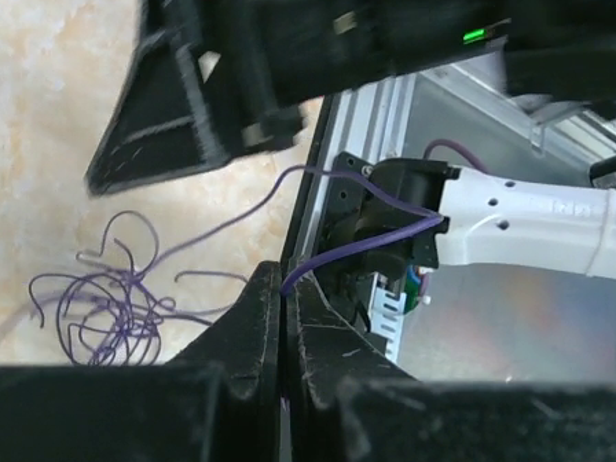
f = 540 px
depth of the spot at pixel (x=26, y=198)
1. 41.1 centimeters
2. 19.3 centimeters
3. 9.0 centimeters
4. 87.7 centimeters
1
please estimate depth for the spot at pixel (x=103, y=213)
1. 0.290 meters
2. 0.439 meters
2
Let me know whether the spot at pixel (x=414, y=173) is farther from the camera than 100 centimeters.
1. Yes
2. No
2
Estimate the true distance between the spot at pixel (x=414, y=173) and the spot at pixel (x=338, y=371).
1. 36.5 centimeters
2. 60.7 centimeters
1
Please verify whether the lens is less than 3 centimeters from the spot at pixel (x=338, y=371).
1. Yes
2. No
2
